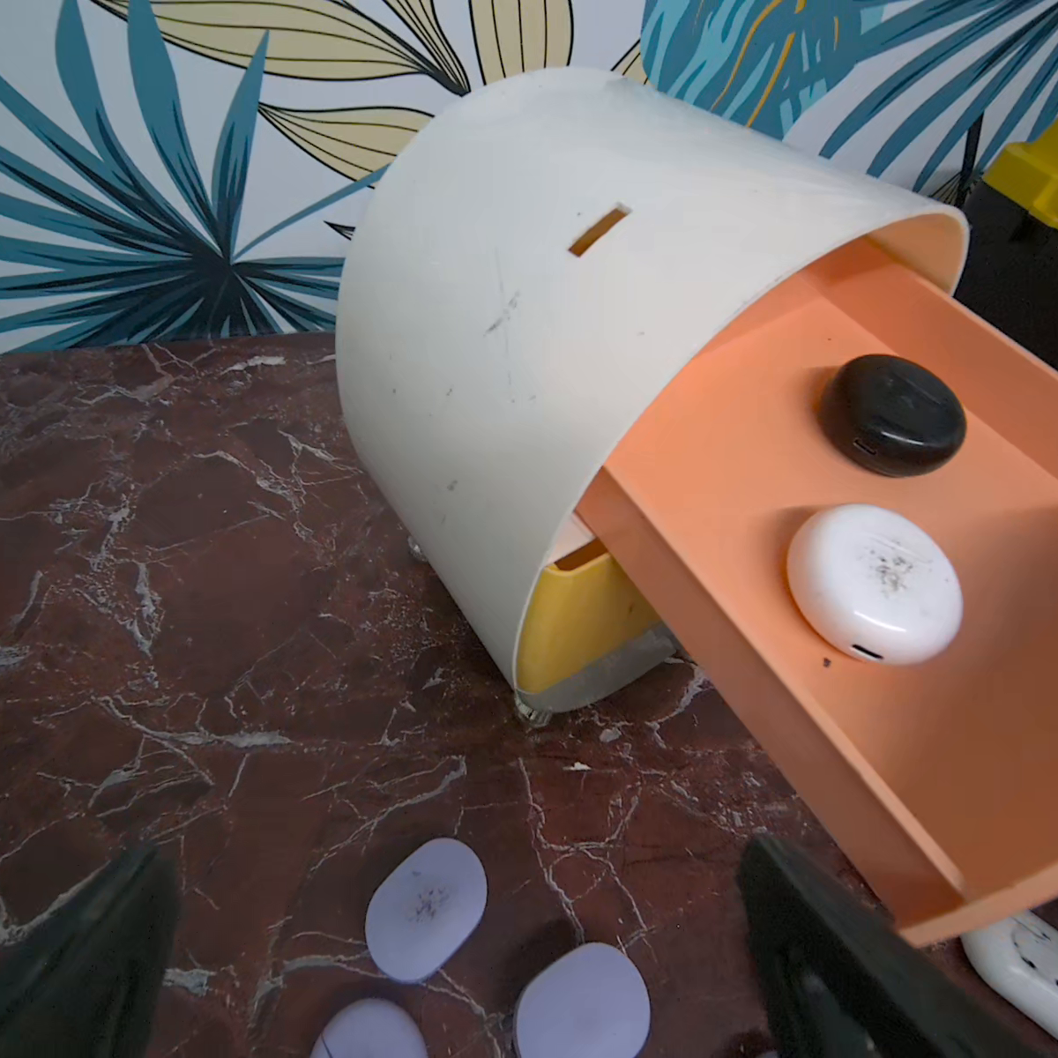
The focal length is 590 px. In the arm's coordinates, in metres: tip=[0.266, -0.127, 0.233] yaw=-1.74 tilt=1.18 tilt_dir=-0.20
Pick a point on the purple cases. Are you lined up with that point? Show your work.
Purple cases: at (426, 908)
Spot straight below the gripper: (413, 994)
Error right in the image ≈ 0.003 m
Error up in the image ≈ 0.028 m
Image right, in the arm's axes = (cos(yaw), sin(yaw)) = (cos(-1.74), sin(-1.74)) = (-0.168, -0.986)
Image up, in the arm's axes = (-sin(yaw), cos(yaw)) = (0.986, -0.168)
Move = error right · image right + error up · image up = 0.003 · (-0.168, -0.986) + 0.028 · (0.986, -0.168) = (0.027, -0.008) m
New position = tip + move = (0.266, -0.127) + (0.027, -0.008) = (0.293, -0.135) m
Distance to move = √(0.027² + (-0.008)²) = 0.028 m
Lined up (within 0.02 m)? 0.028 ≥ 0.02, so no
